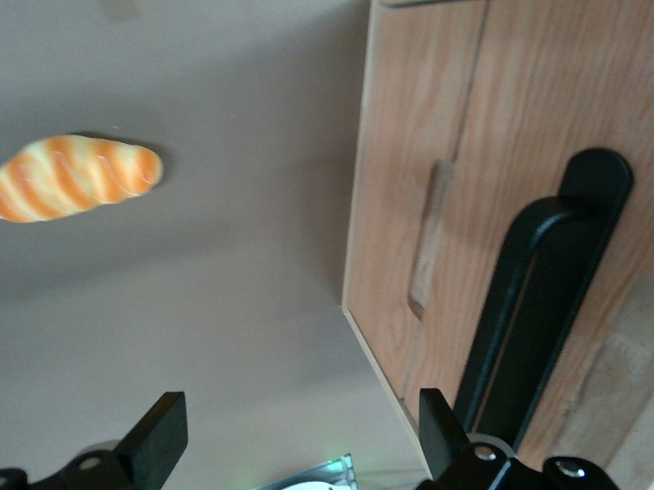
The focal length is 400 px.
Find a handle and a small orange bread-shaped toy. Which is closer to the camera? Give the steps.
Handle: at (555, 242), depth ≈ 17.4 cm
Small orange bread-shaped toy: at (62, 176), depth ≈ 30.4 cm
Compare the depths: 17.4 < 30.4
Closer to the camera: handle
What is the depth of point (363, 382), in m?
0.57
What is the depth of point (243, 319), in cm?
45.7
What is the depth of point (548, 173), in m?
0.18
